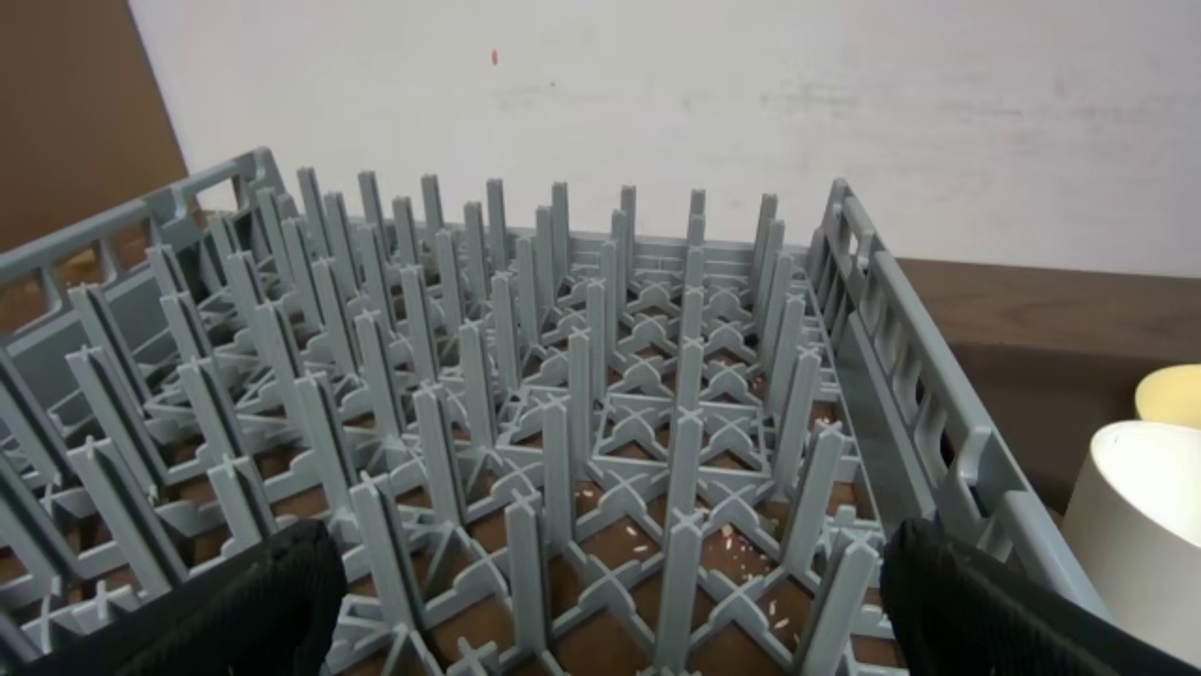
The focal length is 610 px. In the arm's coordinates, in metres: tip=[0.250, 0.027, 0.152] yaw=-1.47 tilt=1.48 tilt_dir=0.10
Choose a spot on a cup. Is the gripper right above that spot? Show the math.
Cup: pixel (1145, 526)
Spot straight below the gripper: below the image
Offset right in the image ≈ 0.184 m
Offset up in the image ≈ 0.079 m
Image right, in the arm's axes = (cos(yaw), sin(yaw)) = (cos(-1.47), sin(-1.47)) = (0.101, -0.995)
Image up, in the arm's axes = (-sin(yaw), cos(yaw)) = (0.995, 0.101)
Move = offset right × image right + offset up × image up = 0.184 × (0.101, -0.995) + 0.079 × (0.995, 0.101) = (0.097, -0.175) m
Goal = tip + move = (0.250, 0.027) + (0.097, -0.175) = (0.347, -0.148) m
Length of the move = √(0.097² + (-0.175)²) = 0.200 m
Lined up (within 0.02 m)? 0.200 ≥ 0.02, so no
